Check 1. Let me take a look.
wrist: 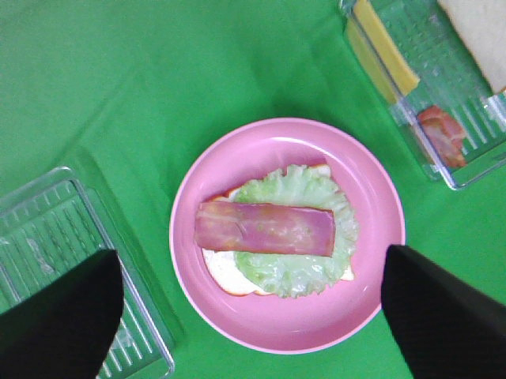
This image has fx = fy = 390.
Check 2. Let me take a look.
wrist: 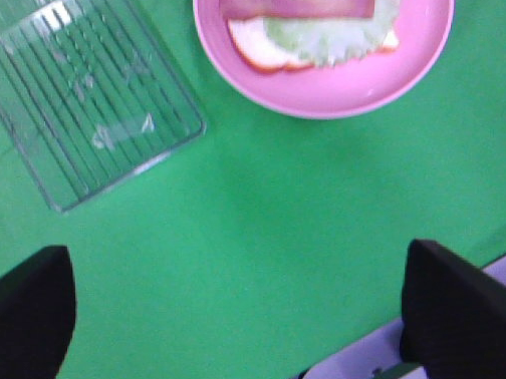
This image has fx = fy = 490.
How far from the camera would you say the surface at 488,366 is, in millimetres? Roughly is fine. 90mm
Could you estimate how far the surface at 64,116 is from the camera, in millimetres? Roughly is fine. 421mm
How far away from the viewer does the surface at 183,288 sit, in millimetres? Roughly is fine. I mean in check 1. 344mm
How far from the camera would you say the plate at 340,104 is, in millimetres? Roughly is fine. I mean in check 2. 407mm
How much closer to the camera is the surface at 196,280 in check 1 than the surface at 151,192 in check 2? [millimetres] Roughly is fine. 61mm
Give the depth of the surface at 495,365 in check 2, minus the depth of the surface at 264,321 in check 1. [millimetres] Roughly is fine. -274mm
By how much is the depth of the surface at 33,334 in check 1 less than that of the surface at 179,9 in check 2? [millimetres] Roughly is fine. 353mm
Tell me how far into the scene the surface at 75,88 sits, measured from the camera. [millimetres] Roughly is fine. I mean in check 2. 423mm
